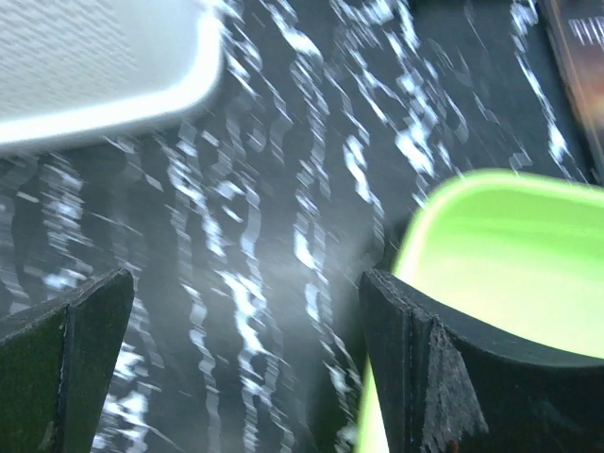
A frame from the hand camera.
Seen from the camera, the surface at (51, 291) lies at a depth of 11.8 inches.
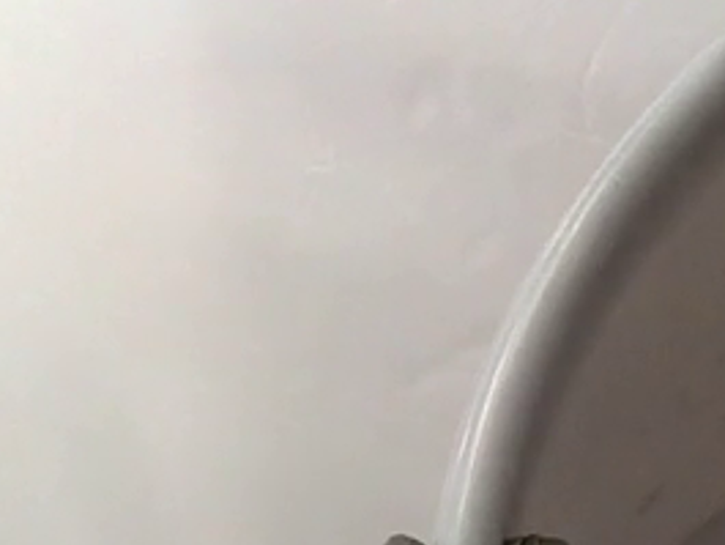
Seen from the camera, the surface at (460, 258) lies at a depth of 21.3 inches.
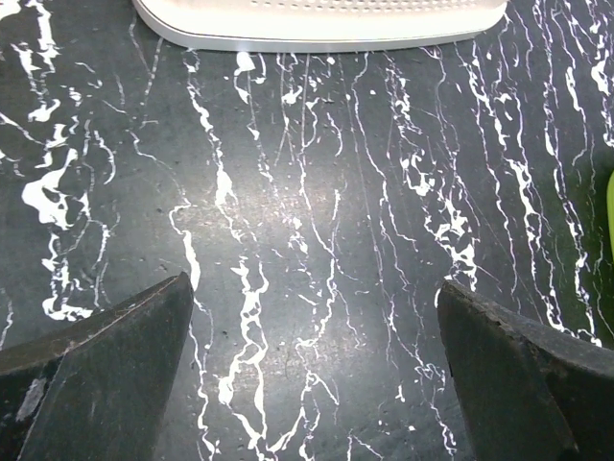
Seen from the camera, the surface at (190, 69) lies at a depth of 13.3 inches.
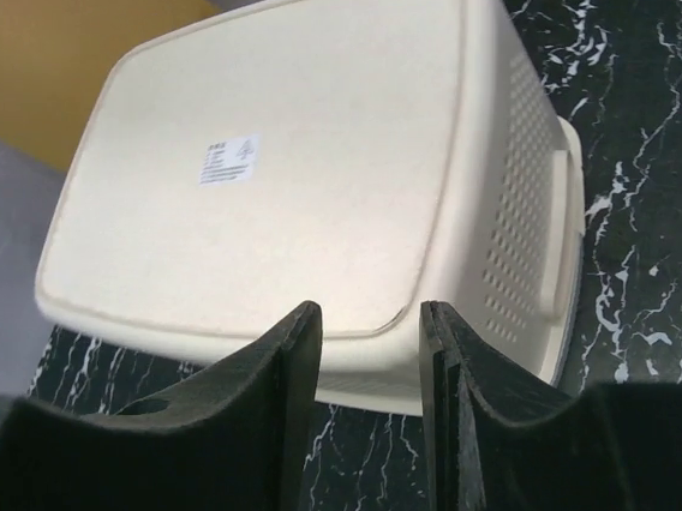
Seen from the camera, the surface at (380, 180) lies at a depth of 10.2 inches.
